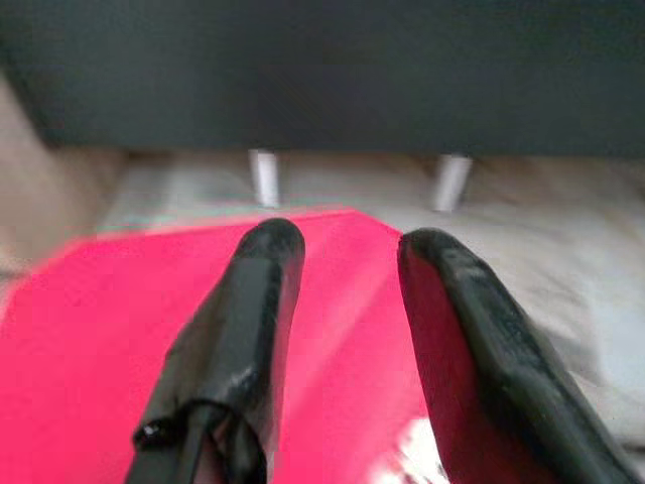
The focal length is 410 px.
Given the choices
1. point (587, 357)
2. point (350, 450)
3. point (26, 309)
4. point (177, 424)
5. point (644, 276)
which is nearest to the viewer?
point (177, 424)

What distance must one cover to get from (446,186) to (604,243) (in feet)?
1.362

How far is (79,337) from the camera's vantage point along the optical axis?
0.732 feet

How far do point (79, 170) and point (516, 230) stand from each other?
95.2 cm

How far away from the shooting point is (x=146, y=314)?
235 mm

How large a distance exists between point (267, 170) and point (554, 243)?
26.10 inches

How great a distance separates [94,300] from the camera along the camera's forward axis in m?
0.241

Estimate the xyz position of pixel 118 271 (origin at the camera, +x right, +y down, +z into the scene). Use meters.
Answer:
(-0.128, 0.023, 0.258)

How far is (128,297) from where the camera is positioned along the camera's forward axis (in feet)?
0.798

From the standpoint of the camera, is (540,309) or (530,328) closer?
(530,328)

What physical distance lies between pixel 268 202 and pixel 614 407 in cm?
73.7

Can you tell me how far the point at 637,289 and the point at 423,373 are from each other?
3.294ft

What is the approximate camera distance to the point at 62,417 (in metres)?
0.191

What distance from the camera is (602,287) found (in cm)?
84.9

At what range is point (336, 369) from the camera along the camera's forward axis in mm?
214

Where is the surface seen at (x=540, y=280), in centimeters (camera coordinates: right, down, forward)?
(45.7, 9.3, 85.1)

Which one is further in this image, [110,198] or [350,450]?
[110,198]

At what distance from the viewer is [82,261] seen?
264 mm

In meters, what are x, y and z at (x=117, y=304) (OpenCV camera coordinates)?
(-0.120, 0.040, 0.240)

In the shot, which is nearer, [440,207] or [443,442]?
[443,442]

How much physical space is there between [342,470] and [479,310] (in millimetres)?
150

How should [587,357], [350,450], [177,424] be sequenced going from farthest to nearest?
[587,357] > [350,450] > [177,424]

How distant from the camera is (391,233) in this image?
296 mm
